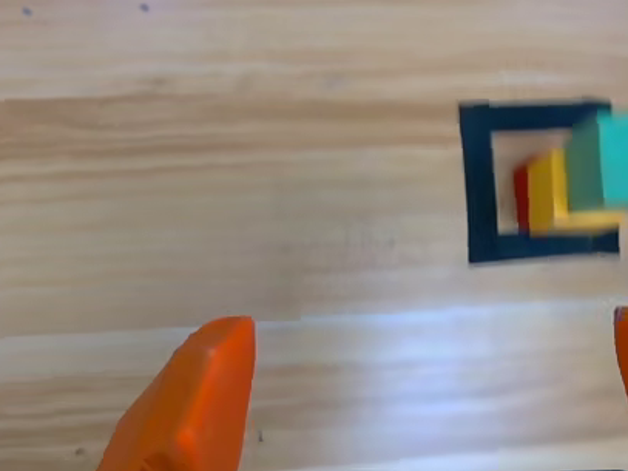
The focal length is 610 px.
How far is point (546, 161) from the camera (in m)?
0.326
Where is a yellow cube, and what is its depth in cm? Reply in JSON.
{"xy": [548, 212], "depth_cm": 33.4}
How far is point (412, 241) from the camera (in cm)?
38.0
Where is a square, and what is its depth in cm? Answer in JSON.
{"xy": [480, 119], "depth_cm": 38.6}
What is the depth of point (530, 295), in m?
0.389
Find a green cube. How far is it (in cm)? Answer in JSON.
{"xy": [624, 158], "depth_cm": 27.7}
